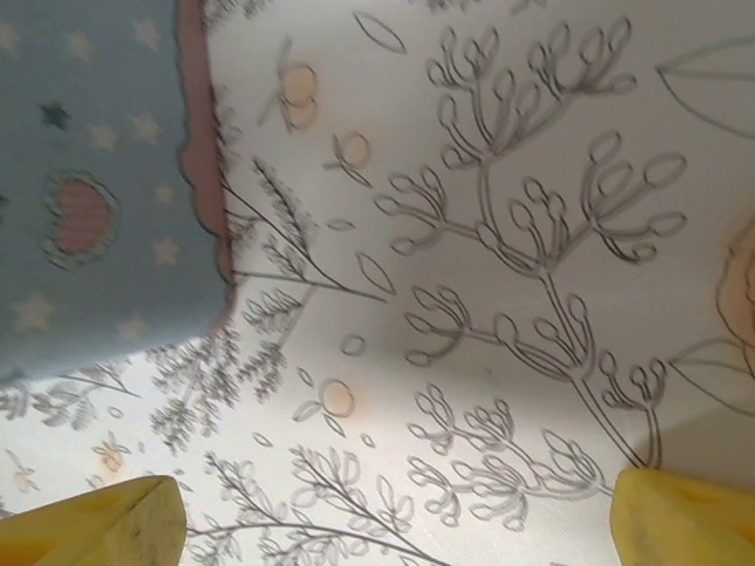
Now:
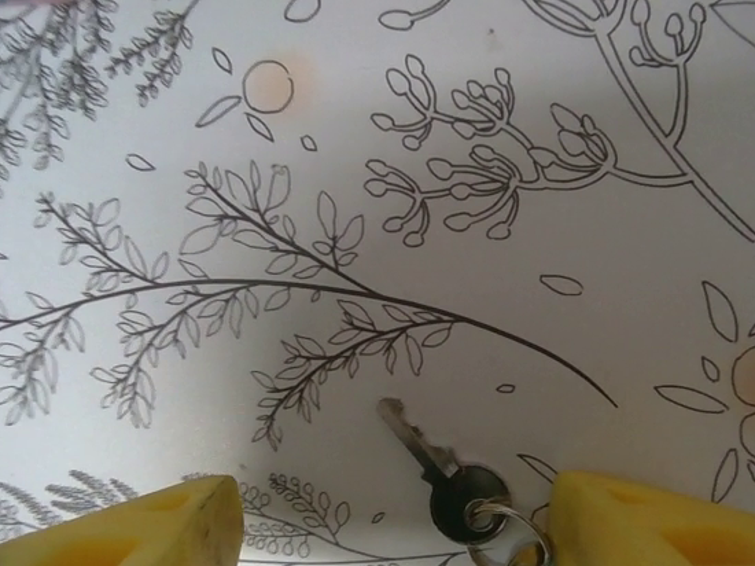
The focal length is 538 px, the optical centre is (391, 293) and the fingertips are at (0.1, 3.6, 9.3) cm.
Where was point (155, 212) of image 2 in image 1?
[274, 474]
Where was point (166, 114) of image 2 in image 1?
[275, 410]
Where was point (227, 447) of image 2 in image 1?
out of view
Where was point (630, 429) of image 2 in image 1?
out of view
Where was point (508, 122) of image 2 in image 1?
[510, 441]
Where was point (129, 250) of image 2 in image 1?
[261, 497]
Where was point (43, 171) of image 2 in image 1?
[207, 437]
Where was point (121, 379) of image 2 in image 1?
out of view
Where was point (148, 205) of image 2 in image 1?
[270, 468]
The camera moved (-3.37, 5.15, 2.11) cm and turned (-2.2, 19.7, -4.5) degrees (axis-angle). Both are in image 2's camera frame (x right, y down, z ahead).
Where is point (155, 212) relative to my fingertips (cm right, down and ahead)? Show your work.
In image 1: (274, 474)
Lens distortion: small
With the camera's turn undone = (274, 474) rotated by (2.2, -19.7, 4.5) degrees = (42, 458)
Disparity in y = 458 - 212 = 246 px
Pixels from centre = 458 - 293 = 165 px
Depth = (focal length · move down - pixels from centre · move ahead) / disparity = (538 · 5.15 - 165 · 2.11) / 246 = (2770.7 - 348.15) / 246 = 2422.55 / 246 = 9.8 cm
Right of the camera = (x - centre x) · depth / focal length = (155 - 391) · 9.8 / 538 = -4.3 cm
Down from the camera = (y - centre y) · depth / focal length = (212 - 293) · 9.8 / 538 = -1.5 cm
Offset = (right, down, depth) - fingertips = (-4.3, -1.5, 9.8) - (0.1, 3.6, 9.3) = (-4.4, -5.1, 0.5) cm
Between the fingers? no
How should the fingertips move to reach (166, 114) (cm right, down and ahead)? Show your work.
In image 1: (275, 410)
Lens distortion: small
With the camera's turn undone = (275, 410) rotated by (2.2, -19.7, 4.5) degrees = (49, 386)
Disparity in y = 386 - 114 = 272 px
Pixels from centre = 386 - 293 = 93 px
Depth = (focal length · move down - pixels from centre · move ahead) / disparity = (538 · 5.15 - 93 · 2.11) / 272 = (2770.7 - 196.23) / 272 = 2574.47 / 272 = 9.5 cm
Right of the camera = (x - centre x) · depth / focal length = (166 - 391) · 9.5 / 538 = -4.0 cm
Down from the camera = (y - centre y) · depth / focal length = (114 - 293) · 9.5 / 538 = -3.2 cm
Offset = (right, down, depth) - fingertips = (-4.0, -3.2, 9.5) - (0.1, 3.6, 9.3) = (-4.1, -6.8, 0.2) cm
Between the fingers? no
